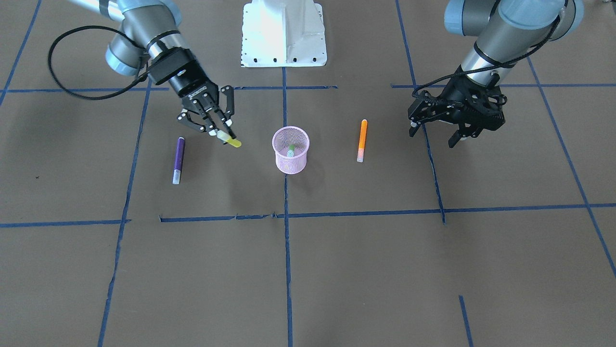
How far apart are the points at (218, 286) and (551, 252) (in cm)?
81.0
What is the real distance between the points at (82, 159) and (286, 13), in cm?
67.2
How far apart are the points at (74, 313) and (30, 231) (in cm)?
23.6
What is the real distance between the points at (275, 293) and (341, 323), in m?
0.16
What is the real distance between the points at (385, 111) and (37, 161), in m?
0.95
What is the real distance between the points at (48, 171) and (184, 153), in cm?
34.2
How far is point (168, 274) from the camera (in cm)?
76.5
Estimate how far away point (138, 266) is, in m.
0.77
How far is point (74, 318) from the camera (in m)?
0.72
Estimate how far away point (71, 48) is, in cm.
102.0
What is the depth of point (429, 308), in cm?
75.6
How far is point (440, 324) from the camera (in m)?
0.74
